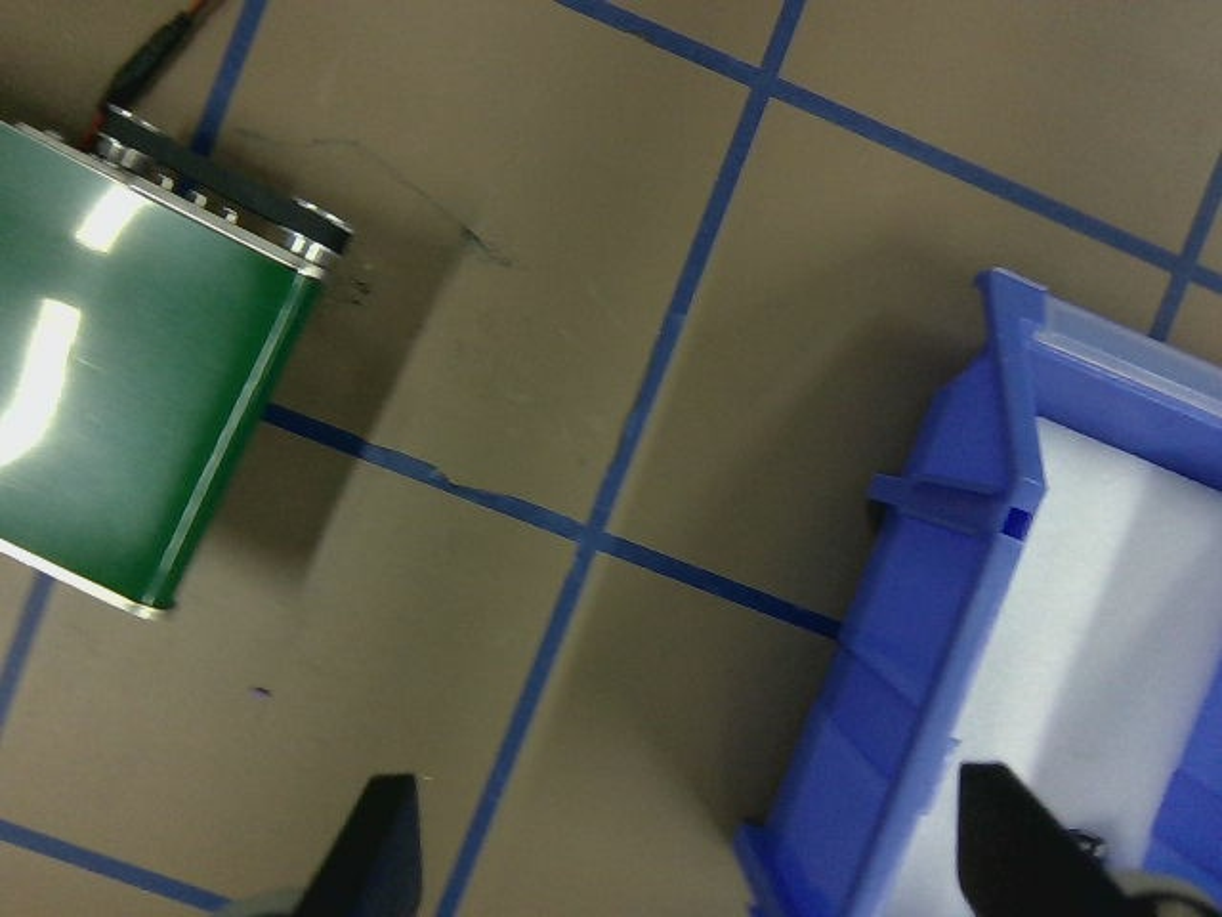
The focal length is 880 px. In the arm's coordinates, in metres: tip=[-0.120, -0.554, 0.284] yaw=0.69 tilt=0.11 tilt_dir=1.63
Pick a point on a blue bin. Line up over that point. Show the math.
Blue bin: pixel (875, 744)
Going straight down, the gripper lands at: (604, 573)
Gap right in the picture ≈ 0.109 m
Gap up in the picture ≈ -0.063 m
Picture right, in the arm's axes = (cos(yaw), sin(yaw)) = (cos(0.69), sin(0.69)) = (0.771, 0.637)
Picture up, in the arm's axes = (-sin(yaw), cos(yaw)) = (-0.637, 0.771)
Move = gap right × picture right + gap up × picture up = 0.109 × (0.771, 0.637) + (-0.063) × (-0.637, 0.771) = (0.124, 0.021) m
New position = tip + move = (-0.120, -0.554) + (0.124, 0.021) = (0.004, -0.533) m
Length of the move = √(0.124² + 0.021²) = 0.126 m
Lined up before the move (within 0.02 m)? 0.126 ≥ 0.02, so no
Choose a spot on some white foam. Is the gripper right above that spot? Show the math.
White foam: pixel (1104, 644)
Going straight down, the gripper lands at: (604, 573)
Gap right in the picture ≈ 0.260 m
Gap up in the picture ≈ -0.042 m
Picture right, in the arm's axes = (cos(yaw), sin(yaw)) = (cos(0.69), sin(0.69)) = (0.771, 0.637)
Picture up, in the arm's axes = (-sin(yaw), cos(yaw)) = (-0.637, 0.771)
Move = gap right × picture right + gap up × picture up = 0.260 × (0.771, 0.637) + (-0.042) × (-0.637, 0.771) = (0.227, 0.133) m
New position = tip + move = (-0.120, -0.554) + (0.227, 0.133) = (0.107, -0.421) m
Length of the move = √(0.227² + 0.133²) = 0.263 m
Lined up (within 0.02 m)? 0.263 ≥ 0.02, so no
